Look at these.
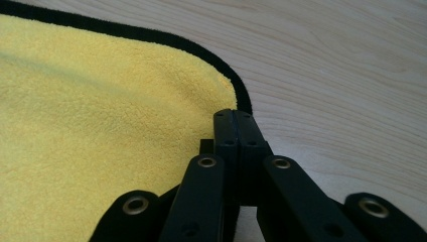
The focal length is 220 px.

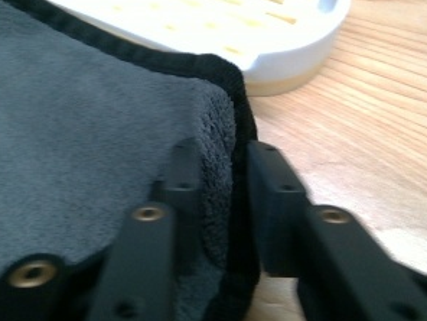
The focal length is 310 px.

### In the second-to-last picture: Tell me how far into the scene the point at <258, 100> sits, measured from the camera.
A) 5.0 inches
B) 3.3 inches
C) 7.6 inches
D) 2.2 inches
A) 5.0 inches

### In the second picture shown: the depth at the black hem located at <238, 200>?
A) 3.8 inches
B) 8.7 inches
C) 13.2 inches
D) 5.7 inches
A) 3.8 inches

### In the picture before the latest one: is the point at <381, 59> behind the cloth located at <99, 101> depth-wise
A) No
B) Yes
B) Yes

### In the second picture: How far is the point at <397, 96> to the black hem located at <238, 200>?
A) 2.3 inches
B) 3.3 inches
B) 3.3 inches

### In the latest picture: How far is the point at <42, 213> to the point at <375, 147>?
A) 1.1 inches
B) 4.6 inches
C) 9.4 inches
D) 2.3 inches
B) 4.6 inches

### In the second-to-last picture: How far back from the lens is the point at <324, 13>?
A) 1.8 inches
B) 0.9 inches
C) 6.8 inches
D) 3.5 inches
C) 6.8 inches

